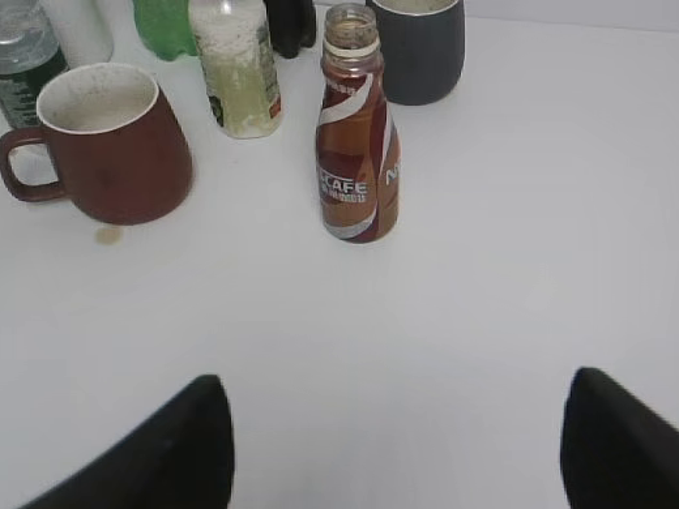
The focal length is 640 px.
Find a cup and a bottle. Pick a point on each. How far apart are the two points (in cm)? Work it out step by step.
Cup: at (110, 131), depth ≈ 39.6 cm
Bottle: at (357, 142), depth ≈ 38.6 cm
Gap across the image ≈ 15.2 cm
Depth gap = 39.6 − 38.6 = 1.0 cm
Straight-line distance = √(gap across the image² + depth gap²) = √(15.2² + 1.0²) = 15.2 cm
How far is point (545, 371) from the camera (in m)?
0.388
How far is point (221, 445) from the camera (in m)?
0.112
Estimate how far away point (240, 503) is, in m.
0.336
